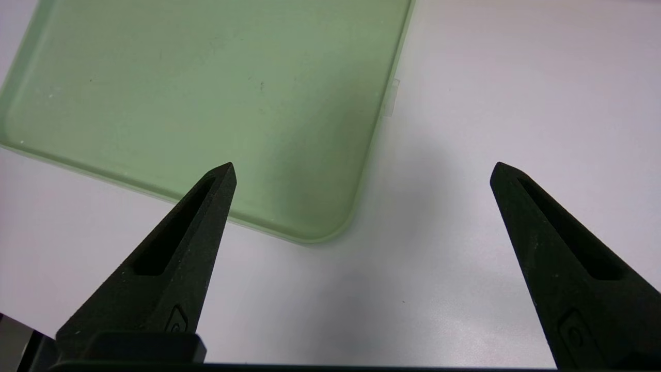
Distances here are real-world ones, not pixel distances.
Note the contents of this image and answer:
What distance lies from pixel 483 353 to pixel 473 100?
0.571ft

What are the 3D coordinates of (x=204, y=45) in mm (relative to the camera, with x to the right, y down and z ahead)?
(-118, -131, 306)

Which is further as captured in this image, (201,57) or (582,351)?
(201,57)

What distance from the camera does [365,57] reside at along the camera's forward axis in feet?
0.883

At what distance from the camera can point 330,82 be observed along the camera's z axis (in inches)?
10.69

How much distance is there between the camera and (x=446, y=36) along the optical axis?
260mm

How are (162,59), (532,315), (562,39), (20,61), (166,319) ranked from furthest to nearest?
(20,61) → (162,59) → (562,39) → (532,315) → (166,319)

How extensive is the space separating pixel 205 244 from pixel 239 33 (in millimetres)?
263

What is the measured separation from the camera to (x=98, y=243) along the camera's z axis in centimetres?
29.3

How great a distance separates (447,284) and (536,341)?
6.2 centimetres

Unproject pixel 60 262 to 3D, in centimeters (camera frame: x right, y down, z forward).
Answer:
(-24.6, 6.7, 29.9)

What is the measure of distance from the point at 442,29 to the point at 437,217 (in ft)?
0.486

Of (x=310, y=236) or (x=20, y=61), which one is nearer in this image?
(x=310, y=236)

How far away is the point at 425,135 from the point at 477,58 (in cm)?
7.2

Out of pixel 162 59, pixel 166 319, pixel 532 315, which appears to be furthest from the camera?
pixel 162 59

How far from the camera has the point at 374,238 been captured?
243 millimetres

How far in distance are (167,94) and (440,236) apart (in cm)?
26.6

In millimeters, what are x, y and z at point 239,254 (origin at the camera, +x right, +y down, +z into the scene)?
(-73, 52, 262)

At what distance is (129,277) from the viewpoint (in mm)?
71

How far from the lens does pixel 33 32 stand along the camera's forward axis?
350mm

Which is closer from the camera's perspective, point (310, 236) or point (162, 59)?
point (310, 236)

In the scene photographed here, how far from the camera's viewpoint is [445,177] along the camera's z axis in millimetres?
240

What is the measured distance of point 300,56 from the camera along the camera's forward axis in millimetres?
282
